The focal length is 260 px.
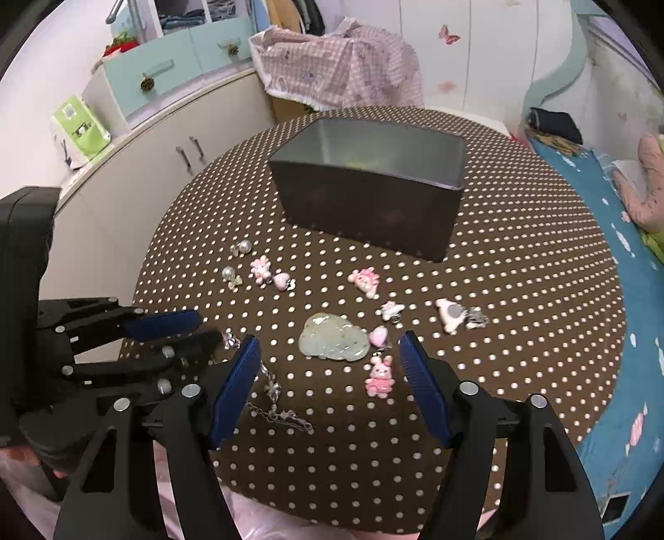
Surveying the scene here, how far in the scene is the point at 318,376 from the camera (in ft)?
0.494

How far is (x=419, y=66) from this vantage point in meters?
1.071

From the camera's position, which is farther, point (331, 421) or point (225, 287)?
point (225, 287)

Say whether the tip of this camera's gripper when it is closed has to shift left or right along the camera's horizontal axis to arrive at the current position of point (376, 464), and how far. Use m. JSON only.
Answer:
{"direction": "right", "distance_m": 0.027}

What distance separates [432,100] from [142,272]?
170.9 centimetres

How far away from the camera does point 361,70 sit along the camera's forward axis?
70.4 centimetres

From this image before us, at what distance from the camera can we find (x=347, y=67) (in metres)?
0.689

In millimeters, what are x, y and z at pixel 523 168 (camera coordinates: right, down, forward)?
(272, -149, 255)

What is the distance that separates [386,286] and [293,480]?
144 millimetres

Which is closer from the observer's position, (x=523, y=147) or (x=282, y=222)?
(x=282, y=222)

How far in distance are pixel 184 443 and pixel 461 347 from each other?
0.520ft

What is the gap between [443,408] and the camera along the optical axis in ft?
0.218

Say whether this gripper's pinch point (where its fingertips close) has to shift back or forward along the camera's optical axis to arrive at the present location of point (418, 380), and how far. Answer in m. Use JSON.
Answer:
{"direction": "back", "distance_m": 0.039}

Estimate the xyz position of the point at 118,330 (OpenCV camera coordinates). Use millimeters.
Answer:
(-141, 36, 128)

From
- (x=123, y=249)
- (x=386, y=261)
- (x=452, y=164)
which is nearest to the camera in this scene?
(x=452, y=164)

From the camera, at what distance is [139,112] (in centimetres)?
56.7

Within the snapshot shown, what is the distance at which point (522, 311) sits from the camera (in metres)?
0.151

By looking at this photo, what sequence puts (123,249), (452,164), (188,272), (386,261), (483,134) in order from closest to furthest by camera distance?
(452,164), (386,261), (188,272), (483,134), (123,249)

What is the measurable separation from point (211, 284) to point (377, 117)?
0.375 metres

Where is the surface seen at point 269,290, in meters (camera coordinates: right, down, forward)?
(-0.044, 0.011, 0.194)

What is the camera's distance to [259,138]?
15.07 inches

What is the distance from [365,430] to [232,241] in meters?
0.198

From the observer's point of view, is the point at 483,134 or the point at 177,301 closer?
the point at 177,301

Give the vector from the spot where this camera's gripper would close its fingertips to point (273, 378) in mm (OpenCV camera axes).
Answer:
(-35, 28, 24)

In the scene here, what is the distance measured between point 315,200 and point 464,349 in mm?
154

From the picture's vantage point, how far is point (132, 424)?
0.052 m

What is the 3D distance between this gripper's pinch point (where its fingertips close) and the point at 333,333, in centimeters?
2.9
